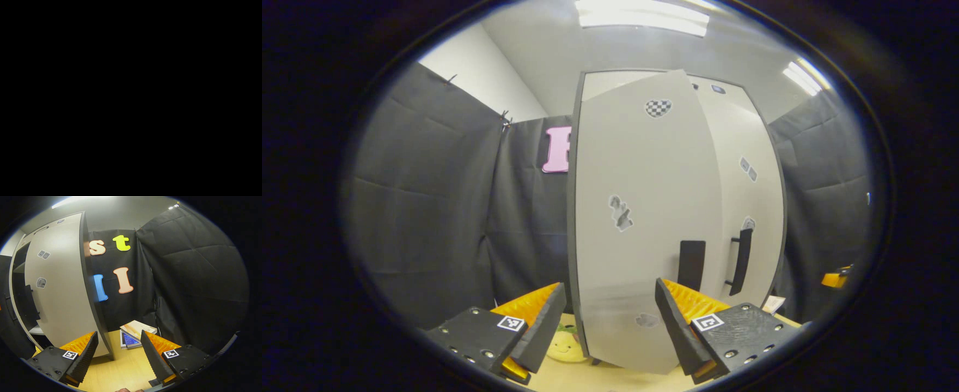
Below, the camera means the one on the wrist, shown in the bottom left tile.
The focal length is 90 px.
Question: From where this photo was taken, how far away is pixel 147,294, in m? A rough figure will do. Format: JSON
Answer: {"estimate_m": 0.98}

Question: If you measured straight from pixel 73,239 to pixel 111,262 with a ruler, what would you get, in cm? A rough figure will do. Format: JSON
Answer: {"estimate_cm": 59}

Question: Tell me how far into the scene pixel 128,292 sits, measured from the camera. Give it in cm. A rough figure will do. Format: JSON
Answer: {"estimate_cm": 92}

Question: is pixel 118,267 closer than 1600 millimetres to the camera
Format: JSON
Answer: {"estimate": true}

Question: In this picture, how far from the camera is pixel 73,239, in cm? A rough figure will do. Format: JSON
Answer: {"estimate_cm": 23}

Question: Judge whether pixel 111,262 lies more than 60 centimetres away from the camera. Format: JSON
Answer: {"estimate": true}

